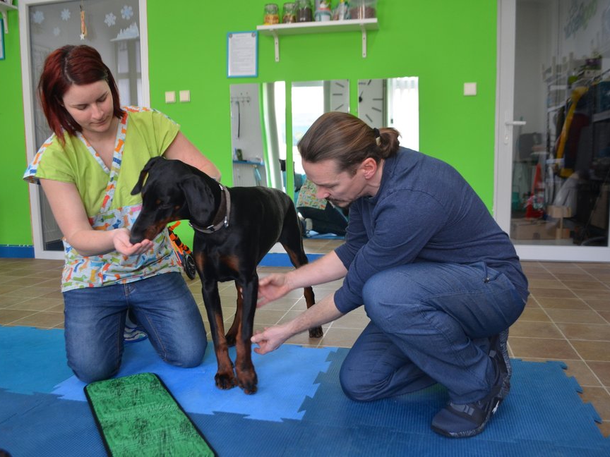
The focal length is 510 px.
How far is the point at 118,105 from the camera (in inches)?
82.8

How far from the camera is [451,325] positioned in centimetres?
154

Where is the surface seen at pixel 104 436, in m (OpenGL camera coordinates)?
(-0.63, -0.65, -1.60)

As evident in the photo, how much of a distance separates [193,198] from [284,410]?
0.80 m

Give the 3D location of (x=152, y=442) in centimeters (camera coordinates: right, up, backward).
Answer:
(-47, -66, -156)

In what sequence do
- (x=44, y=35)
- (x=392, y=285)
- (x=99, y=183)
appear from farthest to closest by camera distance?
(x=44, y=35), (x=99, y=183), (x=392, y=285)

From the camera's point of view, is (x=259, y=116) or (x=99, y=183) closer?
(x=99, y=183)

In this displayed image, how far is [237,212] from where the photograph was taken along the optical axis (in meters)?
1.97

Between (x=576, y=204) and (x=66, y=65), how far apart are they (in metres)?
4.10

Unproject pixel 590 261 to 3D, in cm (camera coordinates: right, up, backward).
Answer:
(244, -28, -429)

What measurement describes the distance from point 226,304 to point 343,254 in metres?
1.55

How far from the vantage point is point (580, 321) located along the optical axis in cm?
271

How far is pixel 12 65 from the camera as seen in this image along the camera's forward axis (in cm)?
509

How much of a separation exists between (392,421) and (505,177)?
3.19m

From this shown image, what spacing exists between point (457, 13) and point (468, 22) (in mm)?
119

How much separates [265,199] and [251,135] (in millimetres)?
2466

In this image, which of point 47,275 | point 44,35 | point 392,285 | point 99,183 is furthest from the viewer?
point 44,35

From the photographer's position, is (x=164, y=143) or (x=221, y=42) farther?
(x=221, y=42)

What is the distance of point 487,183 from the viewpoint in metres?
4.27

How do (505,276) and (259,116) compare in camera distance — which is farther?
(259,116)

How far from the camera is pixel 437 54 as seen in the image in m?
4.20

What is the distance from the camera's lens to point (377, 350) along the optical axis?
1.80 m

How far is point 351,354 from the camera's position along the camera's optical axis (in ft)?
6.10
